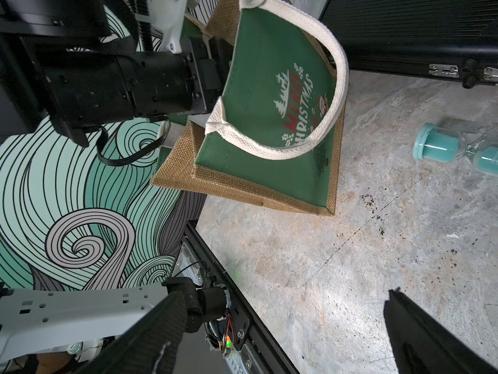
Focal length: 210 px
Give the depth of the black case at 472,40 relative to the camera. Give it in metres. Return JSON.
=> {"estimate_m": 0.223}
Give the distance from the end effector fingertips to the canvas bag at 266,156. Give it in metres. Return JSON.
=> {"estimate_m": 0.132}
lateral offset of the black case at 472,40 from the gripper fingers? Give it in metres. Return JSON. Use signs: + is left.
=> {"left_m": -0.203}
